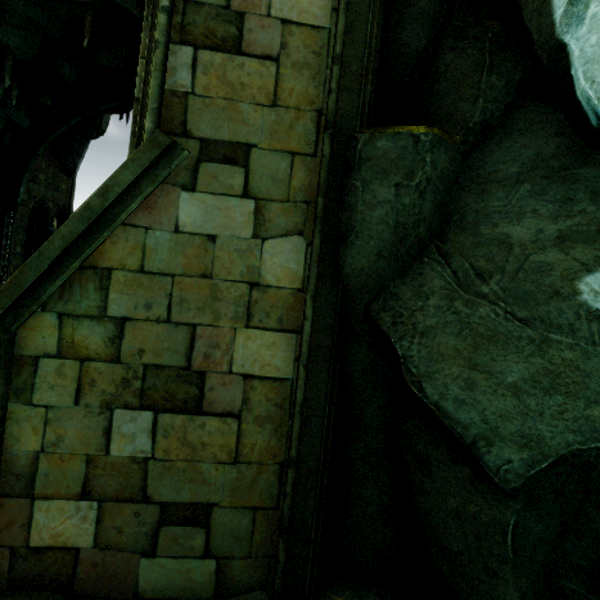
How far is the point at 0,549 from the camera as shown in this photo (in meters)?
3.69

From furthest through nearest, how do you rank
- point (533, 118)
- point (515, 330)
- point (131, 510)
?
point (131, 510)
point (533, 118)
point (515, 330)

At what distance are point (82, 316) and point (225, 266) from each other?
1311 mm

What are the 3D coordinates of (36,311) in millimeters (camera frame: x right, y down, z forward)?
(-2288, 86, 3542)

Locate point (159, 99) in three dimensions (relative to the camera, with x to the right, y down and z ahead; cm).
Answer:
(-124, -177, 345)

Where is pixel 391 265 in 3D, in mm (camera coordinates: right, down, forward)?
(801, -323, 3638)

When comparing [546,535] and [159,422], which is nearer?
[546,535]

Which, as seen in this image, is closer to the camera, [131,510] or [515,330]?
[515,330]

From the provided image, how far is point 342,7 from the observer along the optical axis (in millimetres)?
3538

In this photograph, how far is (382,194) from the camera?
3573 millimetres

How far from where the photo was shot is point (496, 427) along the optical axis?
3.01 m

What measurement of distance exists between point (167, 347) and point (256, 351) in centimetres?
79

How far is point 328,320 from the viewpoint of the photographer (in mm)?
3841

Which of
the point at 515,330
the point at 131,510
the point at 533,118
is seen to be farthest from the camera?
the point at 131,510

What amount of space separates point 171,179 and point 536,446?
3506 millimetres

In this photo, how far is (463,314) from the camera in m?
3.33

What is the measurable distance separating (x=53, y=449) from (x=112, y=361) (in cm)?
90

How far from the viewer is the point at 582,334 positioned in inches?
119

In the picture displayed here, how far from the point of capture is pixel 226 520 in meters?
3.93

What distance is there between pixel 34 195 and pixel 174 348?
91.9ft

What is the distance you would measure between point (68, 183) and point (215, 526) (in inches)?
1297

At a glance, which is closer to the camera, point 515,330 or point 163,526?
point 515,330

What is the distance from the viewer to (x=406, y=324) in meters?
3.47
